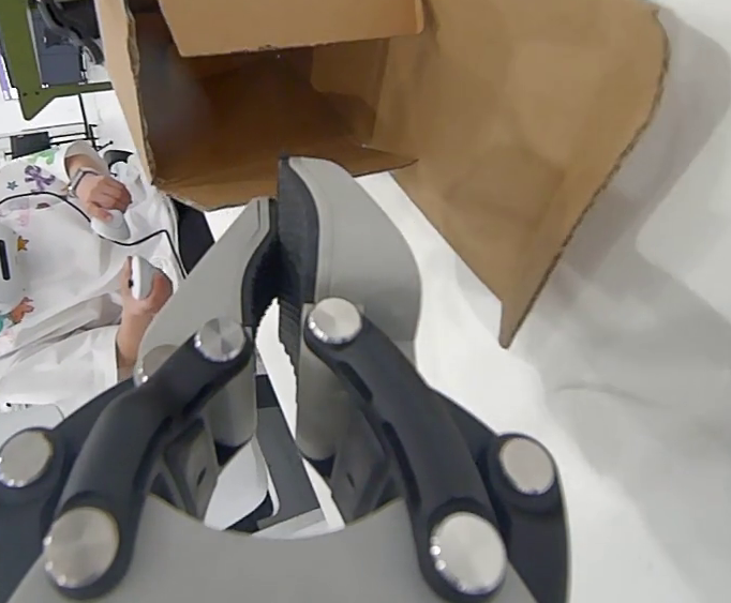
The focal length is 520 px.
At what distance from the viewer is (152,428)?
7.1 cm

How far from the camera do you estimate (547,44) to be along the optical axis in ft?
0.34

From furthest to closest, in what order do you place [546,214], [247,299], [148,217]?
[148,217]
[546,214]
[247,299]

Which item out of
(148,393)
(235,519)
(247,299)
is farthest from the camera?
(235,519)

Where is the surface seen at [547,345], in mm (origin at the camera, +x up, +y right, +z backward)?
(-10, 46, -139)

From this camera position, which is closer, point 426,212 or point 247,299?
point 247,299

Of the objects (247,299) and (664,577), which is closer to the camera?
(247,299)

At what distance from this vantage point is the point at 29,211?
862 millimetres

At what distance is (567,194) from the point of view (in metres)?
0.11

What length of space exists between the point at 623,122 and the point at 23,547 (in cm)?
11.3

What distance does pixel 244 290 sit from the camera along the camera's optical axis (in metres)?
0.10

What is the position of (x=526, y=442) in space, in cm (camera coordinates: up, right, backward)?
(-1.9, 2.2, -7.7)

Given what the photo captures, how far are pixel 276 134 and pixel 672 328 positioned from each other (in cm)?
12.6

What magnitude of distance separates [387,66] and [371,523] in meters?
0.13

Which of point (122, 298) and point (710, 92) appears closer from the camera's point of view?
point (710, 92)

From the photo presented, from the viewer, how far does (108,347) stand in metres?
0.94

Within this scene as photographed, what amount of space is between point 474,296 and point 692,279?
0.217 feet

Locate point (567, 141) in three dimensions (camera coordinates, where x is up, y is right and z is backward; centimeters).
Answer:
(3.4, 4.3, -10.8)

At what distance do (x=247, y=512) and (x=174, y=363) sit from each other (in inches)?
21.38

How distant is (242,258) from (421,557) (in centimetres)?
6.1

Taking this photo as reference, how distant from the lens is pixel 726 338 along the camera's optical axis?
0.322 ft

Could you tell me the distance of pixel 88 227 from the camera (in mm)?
897

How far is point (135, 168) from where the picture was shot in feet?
3.13
